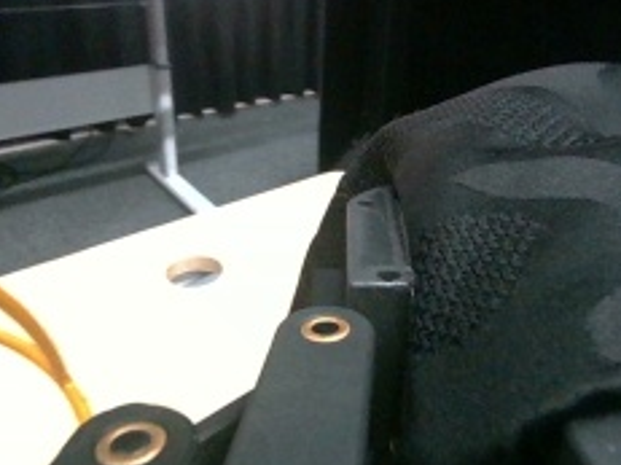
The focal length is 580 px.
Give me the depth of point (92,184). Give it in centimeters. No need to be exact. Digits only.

194

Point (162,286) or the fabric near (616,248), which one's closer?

fabric near (616,248)

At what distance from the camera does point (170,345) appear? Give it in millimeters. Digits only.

432

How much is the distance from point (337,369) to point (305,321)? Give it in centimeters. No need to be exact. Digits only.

1

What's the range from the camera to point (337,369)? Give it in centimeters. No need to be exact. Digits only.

7

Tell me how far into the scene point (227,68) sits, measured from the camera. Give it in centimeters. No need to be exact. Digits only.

234

